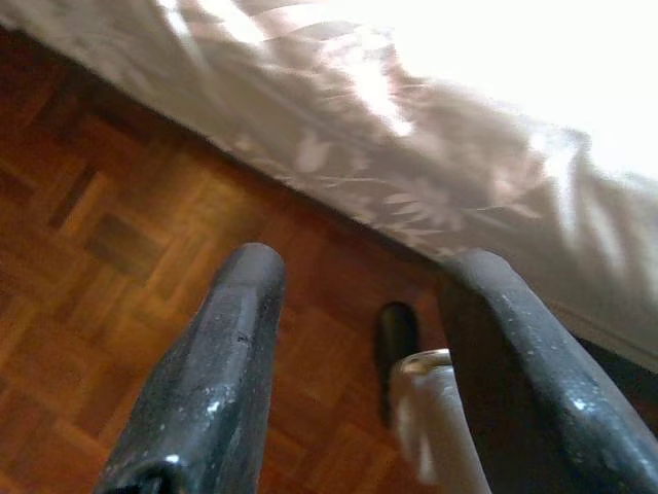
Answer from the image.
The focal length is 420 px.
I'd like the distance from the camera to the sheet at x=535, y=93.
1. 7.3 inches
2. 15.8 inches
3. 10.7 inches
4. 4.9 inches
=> 3. 10.7 inches
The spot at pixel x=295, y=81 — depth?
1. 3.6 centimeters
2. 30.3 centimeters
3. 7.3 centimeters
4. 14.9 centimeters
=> 2. 30.3 centimeters
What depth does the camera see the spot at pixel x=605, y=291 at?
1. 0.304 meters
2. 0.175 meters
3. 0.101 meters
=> 1. 0.304 meters
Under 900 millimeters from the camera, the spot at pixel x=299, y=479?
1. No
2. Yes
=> 2. Yes
